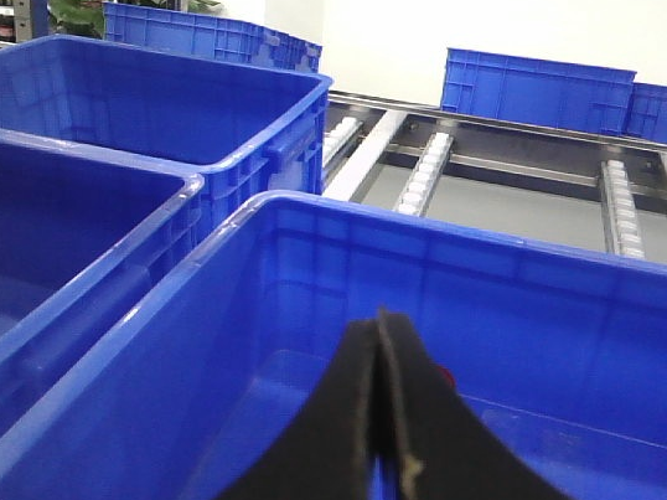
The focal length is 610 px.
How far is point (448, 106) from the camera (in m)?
1.496
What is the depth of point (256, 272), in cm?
49.4
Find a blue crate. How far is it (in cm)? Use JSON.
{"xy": [491, 86], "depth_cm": 146.0}
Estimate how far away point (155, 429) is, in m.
0.378
